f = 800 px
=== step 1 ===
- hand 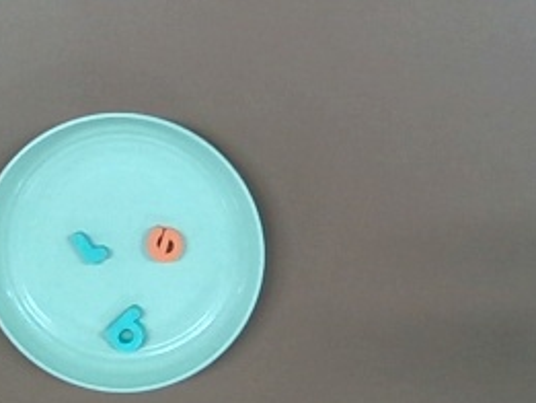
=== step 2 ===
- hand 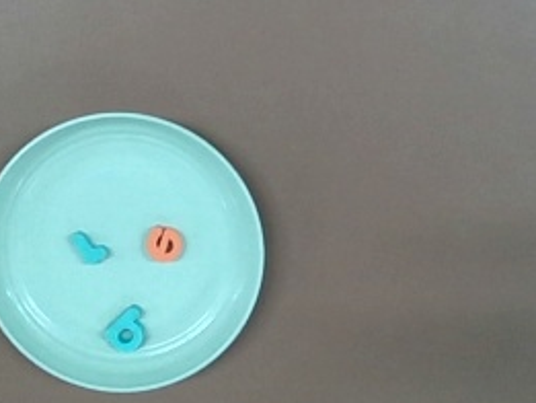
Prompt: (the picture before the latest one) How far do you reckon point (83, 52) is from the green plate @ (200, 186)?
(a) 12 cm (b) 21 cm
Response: a

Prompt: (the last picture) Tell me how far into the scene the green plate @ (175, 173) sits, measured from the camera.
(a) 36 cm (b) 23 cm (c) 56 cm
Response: c

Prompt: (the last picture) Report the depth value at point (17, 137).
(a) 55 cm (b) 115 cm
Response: a

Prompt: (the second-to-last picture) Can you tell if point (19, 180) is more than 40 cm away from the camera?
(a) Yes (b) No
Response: a

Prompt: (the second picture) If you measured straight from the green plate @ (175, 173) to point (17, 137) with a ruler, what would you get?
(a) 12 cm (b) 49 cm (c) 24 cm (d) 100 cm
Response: a

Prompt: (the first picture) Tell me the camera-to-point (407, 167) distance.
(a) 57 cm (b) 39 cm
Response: a

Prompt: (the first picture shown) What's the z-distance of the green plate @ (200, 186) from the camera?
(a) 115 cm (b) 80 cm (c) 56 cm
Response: c

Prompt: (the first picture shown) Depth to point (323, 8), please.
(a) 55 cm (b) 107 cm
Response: a

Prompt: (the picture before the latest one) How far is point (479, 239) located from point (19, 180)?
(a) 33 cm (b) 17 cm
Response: a

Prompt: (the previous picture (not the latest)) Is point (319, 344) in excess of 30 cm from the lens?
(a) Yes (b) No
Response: a

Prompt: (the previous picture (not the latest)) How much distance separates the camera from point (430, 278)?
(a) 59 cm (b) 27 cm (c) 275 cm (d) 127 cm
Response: a

